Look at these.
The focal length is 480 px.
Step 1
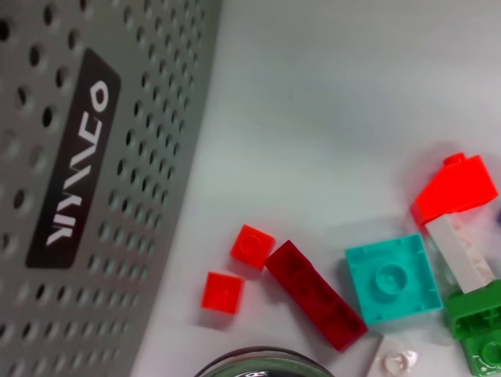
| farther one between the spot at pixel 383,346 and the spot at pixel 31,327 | spot at pixel 383,346 |
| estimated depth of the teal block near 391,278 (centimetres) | 20 |
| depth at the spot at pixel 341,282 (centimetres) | 21 |
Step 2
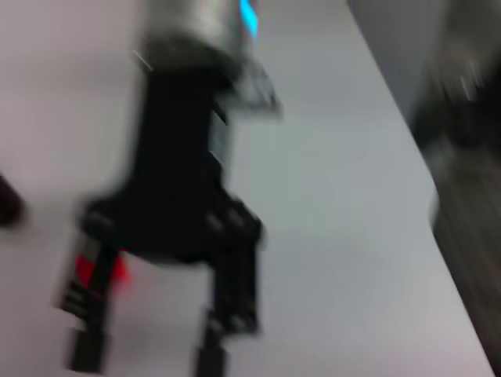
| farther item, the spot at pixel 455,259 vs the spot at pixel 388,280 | spot at pixel 455,259 |
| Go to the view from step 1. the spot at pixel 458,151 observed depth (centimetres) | 22 |
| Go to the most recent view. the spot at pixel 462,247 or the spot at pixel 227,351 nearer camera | spot at pixel 227,351 |
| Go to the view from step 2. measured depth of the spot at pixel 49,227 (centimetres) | 39 |
